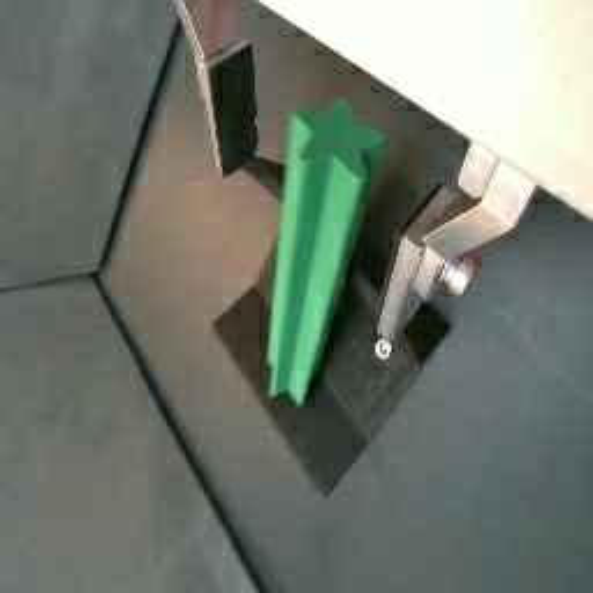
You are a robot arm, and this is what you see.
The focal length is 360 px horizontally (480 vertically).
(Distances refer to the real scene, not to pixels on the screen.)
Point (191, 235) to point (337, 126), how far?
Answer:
219 mm.
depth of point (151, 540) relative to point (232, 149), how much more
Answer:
151 mm.
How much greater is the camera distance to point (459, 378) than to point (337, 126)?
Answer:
80 mm.
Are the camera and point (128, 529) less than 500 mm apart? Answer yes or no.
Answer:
Yes.
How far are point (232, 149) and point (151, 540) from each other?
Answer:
275 mm.
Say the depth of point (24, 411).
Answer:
354 mm.
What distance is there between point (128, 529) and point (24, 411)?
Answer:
144 mm.
